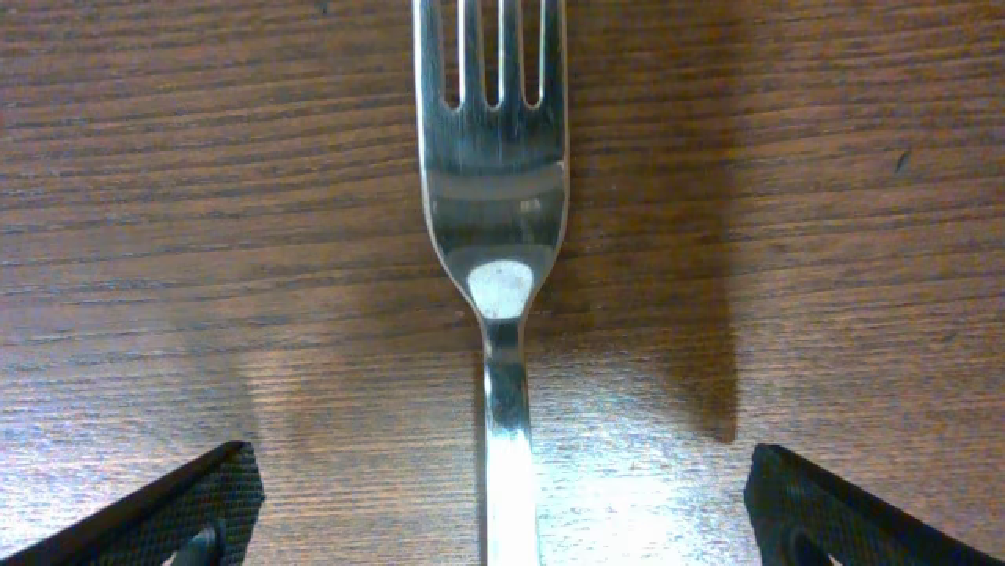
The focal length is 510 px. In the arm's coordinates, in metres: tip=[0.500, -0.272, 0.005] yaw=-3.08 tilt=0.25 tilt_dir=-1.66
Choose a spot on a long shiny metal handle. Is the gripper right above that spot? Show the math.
Long shiny metal handle: at (511, 481)
Spot straight below the gripper: (495, 450)
Offset right in the picture ≈ 0.004 m
Offset up in the picture ≈ -0.007 m
Picture right, in the arm's axes = (cos(yaw), sin(yaw)) = (cos(-3.08), sin(-3.08)) = (-0.998, -0.062)
Picture up, in the arm's axes = (-sin(yaw), cos(yaw)) = (0.062, -0.998)
Move = offset right × picture right + offset up × picture up = 0.004 × (-0.998, -0.062) + (-0.007) × (0.062, -0.998) = (-0.004, 0.007) m
Goal = tip + move = (0.500, -0.272) + (-0.004, 0.007) = (0.496, -0.265) m
Length of the move = √((-0.004)² + 0.007²) = 0.008 m
Lined up (within 0.02 m)? 0.008 < 0.02, so yes
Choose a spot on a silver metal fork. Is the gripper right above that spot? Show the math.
Silver metal fork: at (493, 148)
Spot straight below the gripper: (495, 450)
Offset right in the picture ≈ 0.000 m
Offset up in the picture ≈ 0.057 m
Picture right, in the arm's axes = (cos(yaw), sin(yaw)) = (cos(-3.08), sin(-3.08)) = (-0.998, -0.062)
Picture up, in the arm's axes = (-sin(yaw), cos(yaw)) = (0.062, -0.998)
Move = offset right × picture right + offset up × picture up = 0.000 × (-0.998, -0.062) + 0.057 × (0.062, -0.998) = (0.004, -0.057) m
Goal = tip + move = (0.500, -0.272) + (0.004, -0.057) = (0.504, -0.329) m
Length of the move = √(0.004² + (-0.057)²) = 0.057 m
Lined up (within 0.02 m)? 0.057 ≥ 0.02, so no
